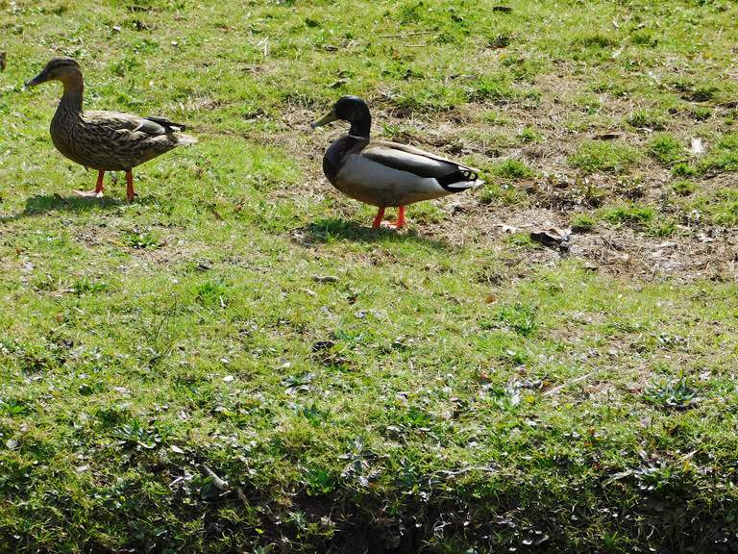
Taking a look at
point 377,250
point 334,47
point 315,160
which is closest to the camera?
point 377,250

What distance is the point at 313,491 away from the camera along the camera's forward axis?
9.16m

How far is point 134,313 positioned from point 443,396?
8.77ft

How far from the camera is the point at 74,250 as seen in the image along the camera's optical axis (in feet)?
43.7

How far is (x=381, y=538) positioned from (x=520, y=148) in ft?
33.8

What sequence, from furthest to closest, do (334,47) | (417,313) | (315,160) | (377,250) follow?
(334,47)
(315,160)
(377,250)
(417,313)

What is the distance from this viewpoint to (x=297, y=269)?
13.5m

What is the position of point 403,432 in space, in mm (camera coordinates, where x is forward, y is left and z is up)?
(9805, -212, -963)

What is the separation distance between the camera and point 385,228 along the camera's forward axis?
15.8 metres

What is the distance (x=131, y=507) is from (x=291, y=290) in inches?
161

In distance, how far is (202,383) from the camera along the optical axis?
10.5 m

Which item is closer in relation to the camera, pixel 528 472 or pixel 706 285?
pixel 528 472

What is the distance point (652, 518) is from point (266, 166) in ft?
30.4

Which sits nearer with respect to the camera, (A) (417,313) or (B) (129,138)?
(A) (417,313)

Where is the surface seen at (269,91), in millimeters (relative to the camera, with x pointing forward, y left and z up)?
(21391, 1346, 2503)

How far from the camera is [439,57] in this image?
23281mm

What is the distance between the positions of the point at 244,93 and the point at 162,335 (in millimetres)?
10484

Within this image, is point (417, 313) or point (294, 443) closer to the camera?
point (294, 443)

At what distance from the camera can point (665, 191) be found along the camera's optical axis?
16.9m

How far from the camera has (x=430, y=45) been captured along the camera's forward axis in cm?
2412

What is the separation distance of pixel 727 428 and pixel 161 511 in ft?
11.6

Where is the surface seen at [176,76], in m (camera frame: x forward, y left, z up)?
(22.05, 2.69, 2.79)

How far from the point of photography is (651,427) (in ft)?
32.4
